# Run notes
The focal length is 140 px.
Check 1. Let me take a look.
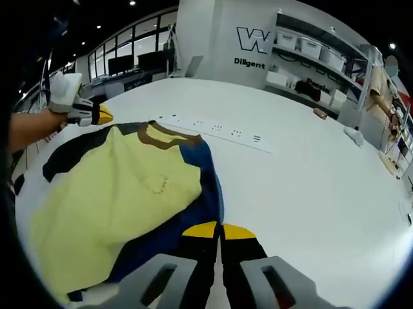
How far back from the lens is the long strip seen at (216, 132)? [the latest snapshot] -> 267 mm
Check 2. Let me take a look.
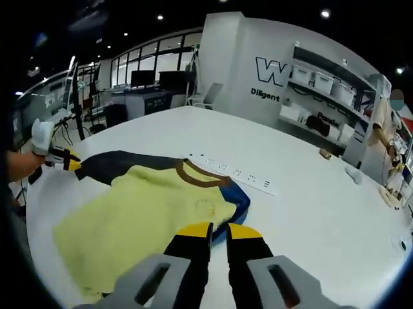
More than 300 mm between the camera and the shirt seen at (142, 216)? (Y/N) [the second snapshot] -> N
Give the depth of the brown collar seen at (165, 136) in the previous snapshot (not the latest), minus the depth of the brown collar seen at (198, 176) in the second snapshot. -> -81 mm
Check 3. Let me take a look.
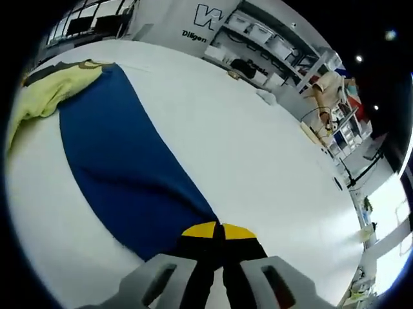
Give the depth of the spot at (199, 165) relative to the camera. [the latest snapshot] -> 160 mm
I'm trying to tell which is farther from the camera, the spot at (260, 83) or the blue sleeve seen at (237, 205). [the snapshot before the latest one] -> the spot at (260, 83)
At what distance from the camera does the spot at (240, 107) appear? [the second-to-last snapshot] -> 2381 mm
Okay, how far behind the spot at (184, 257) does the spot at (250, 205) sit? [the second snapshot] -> 206 mm
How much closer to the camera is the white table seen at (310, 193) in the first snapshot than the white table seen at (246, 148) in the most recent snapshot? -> 67 mm
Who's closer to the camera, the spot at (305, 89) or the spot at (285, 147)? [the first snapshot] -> the spot at (285, 147)
